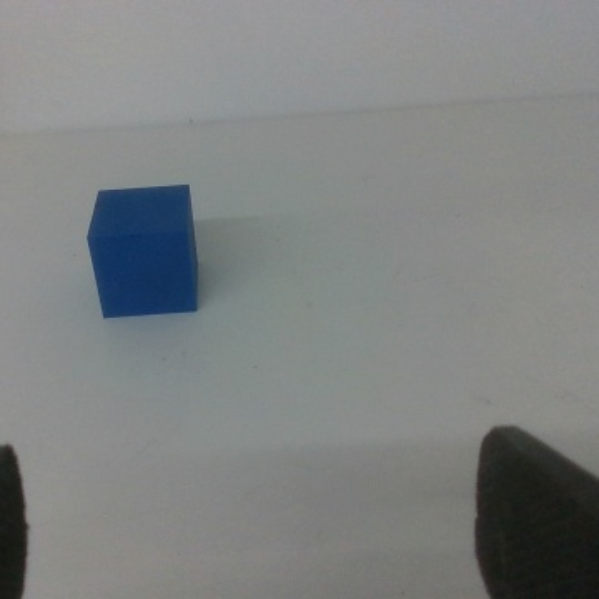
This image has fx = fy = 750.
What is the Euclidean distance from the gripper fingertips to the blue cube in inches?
Distance is 10.2 inches.
